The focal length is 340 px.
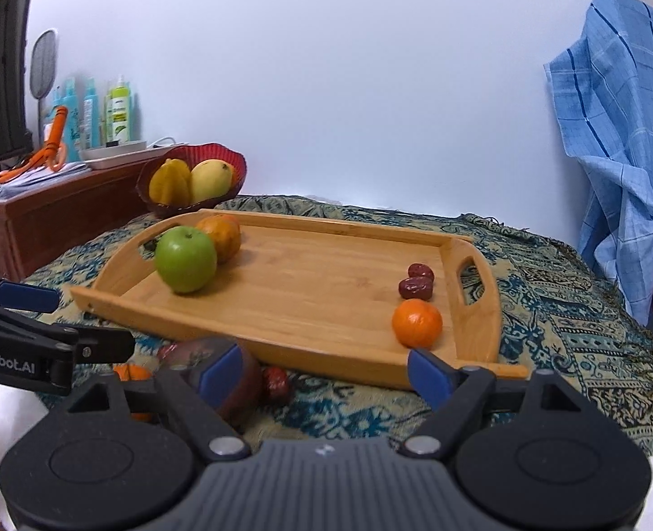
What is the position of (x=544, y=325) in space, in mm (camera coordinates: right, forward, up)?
(211, 273, -58)

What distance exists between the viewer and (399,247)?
408 mm

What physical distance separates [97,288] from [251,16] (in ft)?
2.423

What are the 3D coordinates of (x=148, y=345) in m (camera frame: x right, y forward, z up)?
(-0.143, 0.238, -0.064)

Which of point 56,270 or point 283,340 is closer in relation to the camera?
point 283,340

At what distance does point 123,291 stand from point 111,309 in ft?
0.157

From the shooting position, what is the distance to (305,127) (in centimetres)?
73.0

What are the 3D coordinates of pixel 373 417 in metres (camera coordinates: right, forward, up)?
(0.029, 0.192, -0.094)

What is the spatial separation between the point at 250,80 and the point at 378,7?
1.148 ft

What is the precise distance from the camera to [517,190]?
0.662 m

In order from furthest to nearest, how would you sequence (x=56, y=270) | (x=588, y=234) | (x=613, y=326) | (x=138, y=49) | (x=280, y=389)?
(x=138, y=49)
(x=588, y=234)
(x=56, y=270)
(x=613, y=326)
(x=280, y=389)

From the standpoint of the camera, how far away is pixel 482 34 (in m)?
0.546

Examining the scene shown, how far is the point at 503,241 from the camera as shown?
0.517 meters

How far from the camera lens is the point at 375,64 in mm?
637

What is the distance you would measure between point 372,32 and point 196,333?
0.707 metres

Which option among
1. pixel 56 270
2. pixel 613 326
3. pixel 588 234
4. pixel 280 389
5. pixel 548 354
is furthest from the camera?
pixel 588 234

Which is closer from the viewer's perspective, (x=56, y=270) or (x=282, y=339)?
(x=282, y=339)

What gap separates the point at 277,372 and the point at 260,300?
9.9 centimetres

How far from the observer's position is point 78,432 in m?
0.049

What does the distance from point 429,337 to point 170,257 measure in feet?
0.725

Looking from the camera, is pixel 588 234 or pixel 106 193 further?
pixel 588 234

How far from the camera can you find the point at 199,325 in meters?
0.225

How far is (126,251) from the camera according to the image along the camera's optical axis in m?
0.314
